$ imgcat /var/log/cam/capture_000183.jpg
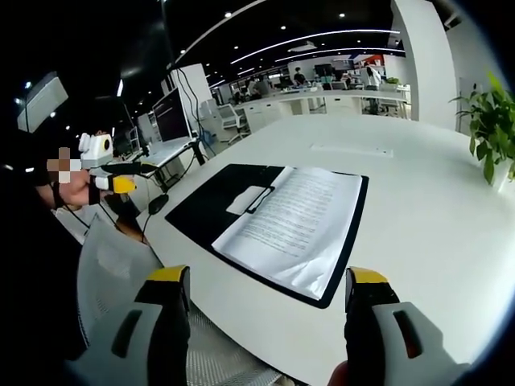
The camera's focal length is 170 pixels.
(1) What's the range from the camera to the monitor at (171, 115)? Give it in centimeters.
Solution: 61.3 centimeters
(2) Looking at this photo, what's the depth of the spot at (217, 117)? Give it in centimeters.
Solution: 334.7 centimeters
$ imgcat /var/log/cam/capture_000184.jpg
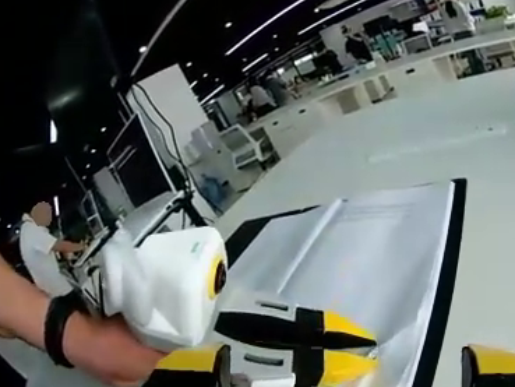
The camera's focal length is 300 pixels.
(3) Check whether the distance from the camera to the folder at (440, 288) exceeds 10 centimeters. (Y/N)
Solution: Y
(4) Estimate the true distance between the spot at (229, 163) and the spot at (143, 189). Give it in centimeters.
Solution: 308.6 centimeters
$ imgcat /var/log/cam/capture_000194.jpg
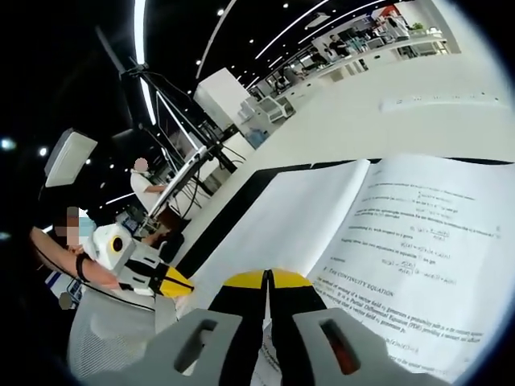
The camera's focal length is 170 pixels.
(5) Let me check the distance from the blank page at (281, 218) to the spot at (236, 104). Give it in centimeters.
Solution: 444.2 centimeters
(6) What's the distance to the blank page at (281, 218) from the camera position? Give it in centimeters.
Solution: 19.9 centimeters
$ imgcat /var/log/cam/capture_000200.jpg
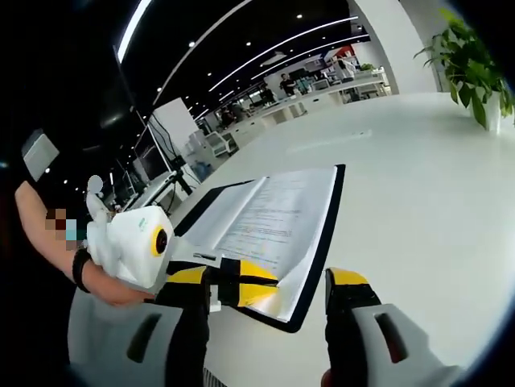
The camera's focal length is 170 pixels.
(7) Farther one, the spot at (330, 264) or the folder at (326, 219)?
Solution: the folder at (326, 219)
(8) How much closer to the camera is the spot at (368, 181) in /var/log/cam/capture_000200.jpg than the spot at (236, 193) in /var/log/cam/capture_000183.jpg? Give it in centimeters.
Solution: 19.5 centimeters
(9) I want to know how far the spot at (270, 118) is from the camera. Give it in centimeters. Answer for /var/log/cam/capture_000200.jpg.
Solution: 274.8 centimeters
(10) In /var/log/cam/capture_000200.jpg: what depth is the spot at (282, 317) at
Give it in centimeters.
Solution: 14.3 centimeters
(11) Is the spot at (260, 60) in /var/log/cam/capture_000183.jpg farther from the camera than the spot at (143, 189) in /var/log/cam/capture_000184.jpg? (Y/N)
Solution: Y
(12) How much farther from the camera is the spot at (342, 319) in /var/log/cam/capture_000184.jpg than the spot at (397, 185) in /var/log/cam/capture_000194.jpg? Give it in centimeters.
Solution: 10.6 centimeters
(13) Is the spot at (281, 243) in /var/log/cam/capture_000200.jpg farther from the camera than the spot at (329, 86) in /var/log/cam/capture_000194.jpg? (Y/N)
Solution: N
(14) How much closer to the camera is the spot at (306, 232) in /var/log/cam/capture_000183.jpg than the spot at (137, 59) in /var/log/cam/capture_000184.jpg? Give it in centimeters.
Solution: 374.9 centimeters
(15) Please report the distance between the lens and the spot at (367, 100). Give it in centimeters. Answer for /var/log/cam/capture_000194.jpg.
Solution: 29.2 centimeters
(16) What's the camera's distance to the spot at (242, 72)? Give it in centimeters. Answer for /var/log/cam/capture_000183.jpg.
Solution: 455.2 centimeters
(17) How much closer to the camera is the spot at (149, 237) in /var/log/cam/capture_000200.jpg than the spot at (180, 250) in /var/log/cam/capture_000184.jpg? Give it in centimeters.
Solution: 5.6 centimeters
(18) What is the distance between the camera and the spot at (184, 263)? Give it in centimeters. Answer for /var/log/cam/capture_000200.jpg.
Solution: 15.6 centimeters
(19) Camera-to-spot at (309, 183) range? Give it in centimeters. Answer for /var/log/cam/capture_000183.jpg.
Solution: 37.7 centimeters
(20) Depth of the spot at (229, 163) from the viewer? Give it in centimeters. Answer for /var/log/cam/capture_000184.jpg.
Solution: 390.7 centimeters
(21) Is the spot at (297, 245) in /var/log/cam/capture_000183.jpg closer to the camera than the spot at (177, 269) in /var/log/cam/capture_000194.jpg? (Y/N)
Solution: Y
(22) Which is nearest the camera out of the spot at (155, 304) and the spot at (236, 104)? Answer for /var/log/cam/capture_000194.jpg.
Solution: the spot at (155, 304)
